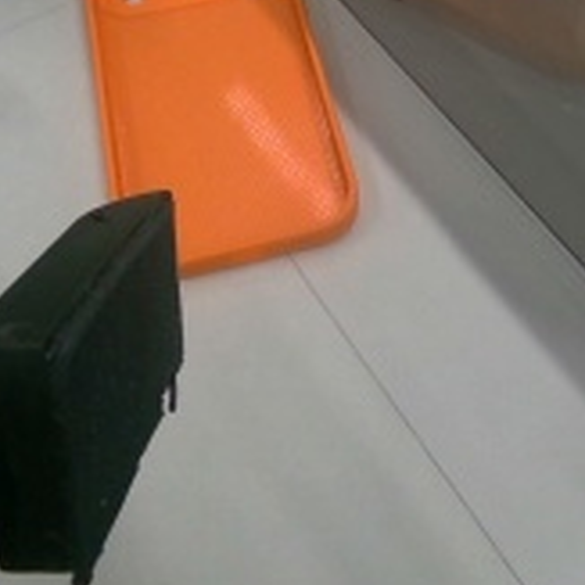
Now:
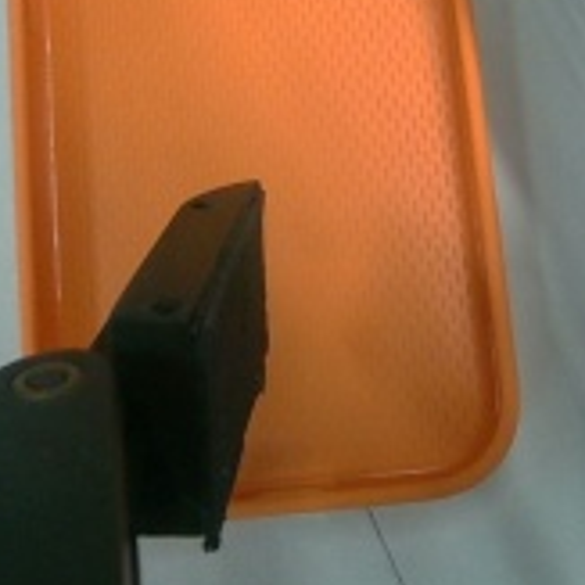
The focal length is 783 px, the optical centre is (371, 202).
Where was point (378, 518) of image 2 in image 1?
[298, 268]
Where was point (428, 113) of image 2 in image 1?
[300, 89]
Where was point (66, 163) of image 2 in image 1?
[121, 132]
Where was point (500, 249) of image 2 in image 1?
[341, 136]
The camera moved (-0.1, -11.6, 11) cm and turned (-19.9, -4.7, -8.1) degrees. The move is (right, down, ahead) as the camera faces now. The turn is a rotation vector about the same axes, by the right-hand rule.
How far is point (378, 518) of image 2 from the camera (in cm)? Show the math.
Match in image 1: (298, 268)
Lens distortion: small
Corrected for the turn = (298, 268) rotated by (19.9, 4.7, 8.1) degrees = (372, -15)
Disparity in y = -15 - 518 = -533 px
Pixels from centre = -15 - 202 = -217 px
Depth = (focal length * move down - pixels from centre * move ahead) / disparity = (783 * (-11.6) - (-217) * 11) / (-533) = (-9082.8 - (-2387)) / (-533) = -6695.8 / (-533) = 12.6 cm
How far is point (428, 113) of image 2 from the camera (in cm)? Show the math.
Match in image 1: (300, 89)
Lens distortion: small
Corrected for the turn = (300, 89) rotated by (19.9, 4.7, 8.1) degrees = (400, -220)
Disparity in y = -220 - 113 = -333 px
Pixels from centre = -220 - 202 = -422 px
Depth = (focal length * move down - pixels from centre * move ahead) / disparity = (783 * (-11.6) - (-422) * 11) / (-333) = (-9082.8 - (-4642)) / (-333) = -4440.8 / (-333) = 13.3 cm
